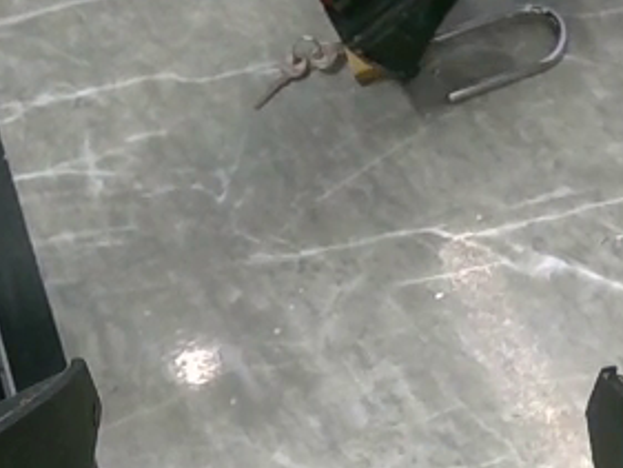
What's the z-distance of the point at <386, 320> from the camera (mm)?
I'd estimate 461 mm.
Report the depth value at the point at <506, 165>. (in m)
That's 0.483 m.
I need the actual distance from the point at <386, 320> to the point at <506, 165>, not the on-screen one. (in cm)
Close to 11.1 cm.
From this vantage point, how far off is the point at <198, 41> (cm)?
58.3 cm, roughly.
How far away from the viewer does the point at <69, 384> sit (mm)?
It's about 140 mm away.
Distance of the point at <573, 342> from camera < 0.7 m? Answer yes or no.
yes
